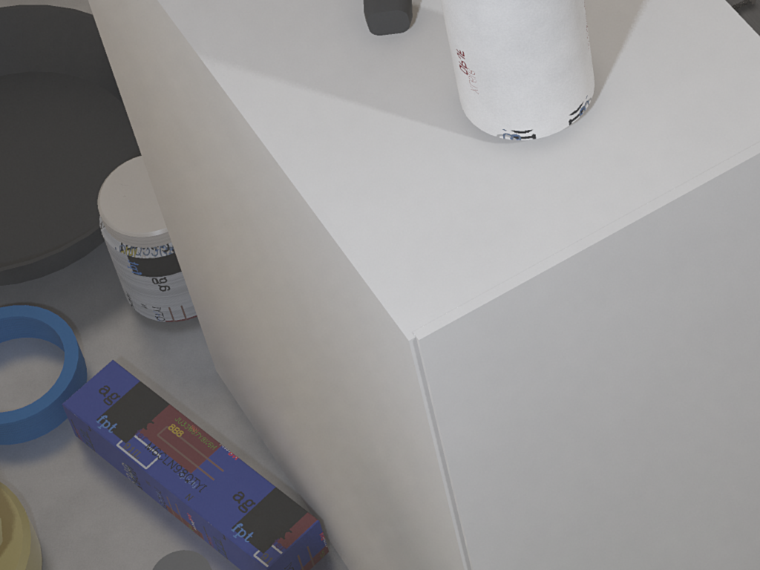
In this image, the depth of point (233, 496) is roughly one hundred sixty-two centimetres.
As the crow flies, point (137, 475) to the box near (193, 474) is five centimetres.
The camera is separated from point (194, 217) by one hundred forty-nine centimetres.
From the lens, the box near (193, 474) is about one hundred sixty-four centimetres away.
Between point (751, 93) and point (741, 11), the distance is twenty-five centimetres.
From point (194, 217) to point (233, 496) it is twenty-one centimetres.
